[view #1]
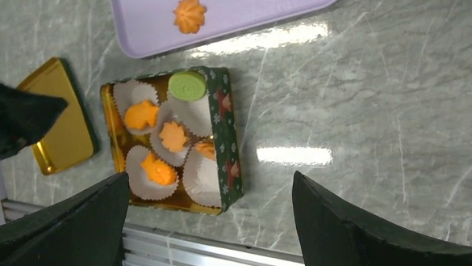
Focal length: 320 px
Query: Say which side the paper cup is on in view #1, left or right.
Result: left
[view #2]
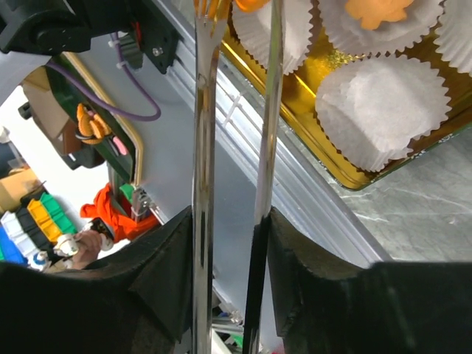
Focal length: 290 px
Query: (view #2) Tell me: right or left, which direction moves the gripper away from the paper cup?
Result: left
